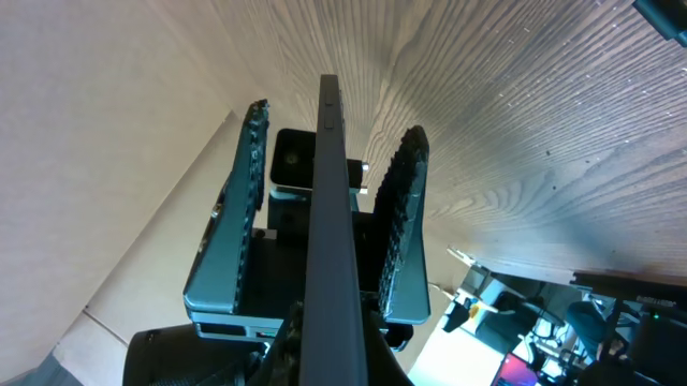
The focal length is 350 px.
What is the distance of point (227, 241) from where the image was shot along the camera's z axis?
0.13 metres

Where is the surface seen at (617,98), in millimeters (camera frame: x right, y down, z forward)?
(152, -51, 190)

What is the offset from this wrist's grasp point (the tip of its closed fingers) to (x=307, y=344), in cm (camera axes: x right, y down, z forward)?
(-0.6, -0.8, -3.4)

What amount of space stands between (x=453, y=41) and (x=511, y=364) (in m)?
3.29

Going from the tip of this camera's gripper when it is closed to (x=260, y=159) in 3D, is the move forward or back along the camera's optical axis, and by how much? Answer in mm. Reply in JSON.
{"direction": "forward", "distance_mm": 33}

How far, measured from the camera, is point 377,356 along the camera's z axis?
0.207ft

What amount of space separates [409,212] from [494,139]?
21.3cm

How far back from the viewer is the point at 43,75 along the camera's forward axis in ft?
1.42

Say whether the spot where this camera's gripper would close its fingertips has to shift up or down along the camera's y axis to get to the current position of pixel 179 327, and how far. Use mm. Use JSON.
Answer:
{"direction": "down", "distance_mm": 49}

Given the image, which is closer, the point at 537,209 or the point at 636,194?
the point at 636,194

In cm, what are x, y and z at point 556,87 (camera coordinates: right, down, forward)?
(12.9, -6.2, 20.7)

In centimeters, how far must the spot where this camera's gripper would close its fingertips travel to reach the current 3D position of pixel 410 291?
5.4

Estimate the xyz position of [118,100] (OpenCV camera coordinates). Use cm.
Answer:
(-35.9, -14.8, 56.0)

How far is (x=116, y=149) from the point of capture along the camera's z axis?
624mm

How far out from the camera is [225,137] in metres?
0.97

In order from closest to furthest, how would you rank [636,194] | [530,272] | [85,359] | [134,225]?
[636,194] → [530,272] → [134,225] → [85,359]

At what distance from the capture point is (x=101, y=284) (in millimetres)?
918

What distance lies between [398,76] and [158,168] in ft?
2.19

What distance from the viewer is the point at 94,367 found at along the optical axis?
2.946ft

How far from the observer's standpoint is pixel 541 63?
0.649 feet

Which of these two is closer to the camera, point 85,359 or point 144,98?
point 144,98

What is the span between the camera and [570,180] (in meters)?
0.29

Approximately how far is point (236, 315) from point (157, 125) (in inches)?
25.91

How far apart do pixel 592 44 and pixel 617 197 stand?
0.16 meters

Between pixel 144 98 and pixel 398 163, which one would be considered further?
pixel 144 98

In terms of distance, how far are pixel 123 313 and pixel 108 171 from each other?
0.48m

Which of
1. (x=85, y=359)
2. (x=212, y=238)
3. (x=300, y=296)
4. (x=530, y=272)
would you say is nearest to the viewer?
(x=212, y=238)
